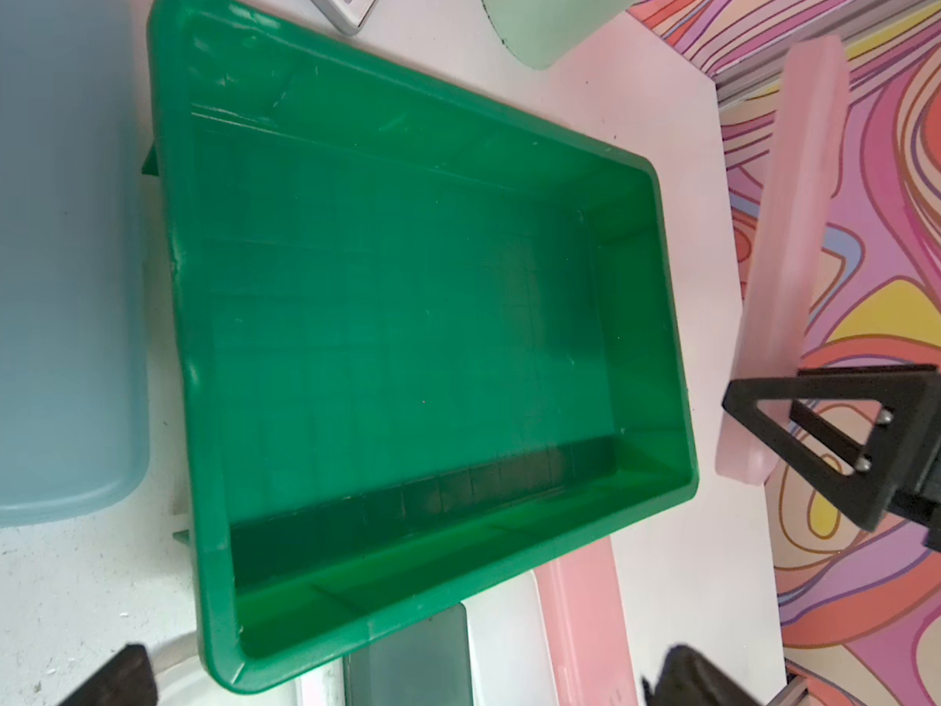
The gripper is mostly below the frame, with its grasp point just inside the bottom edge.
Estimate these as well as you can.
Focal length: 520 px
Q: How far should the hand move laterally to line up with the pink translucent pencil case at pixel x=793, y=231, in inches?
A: Right by 8.0in.
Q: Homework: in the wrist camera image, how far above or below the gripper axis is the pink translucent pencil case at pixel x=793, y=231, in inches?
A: Up by 1.2in.
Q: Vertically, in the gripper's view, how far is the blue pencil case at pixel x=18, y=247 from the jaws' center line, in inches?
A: Up by 1.7in.
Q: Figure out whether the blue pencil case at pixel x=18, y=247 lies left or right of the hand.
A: Left.
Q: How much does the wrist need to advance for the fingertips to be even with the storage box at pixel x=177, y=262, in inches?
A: 4.7in.
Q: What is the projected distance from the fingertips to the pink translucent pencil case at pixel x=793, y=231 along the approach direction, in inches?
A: 8.2in.
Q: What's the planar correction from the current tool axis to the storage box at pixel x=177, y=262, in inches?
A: Left by 3.1in, up by 1.6in.
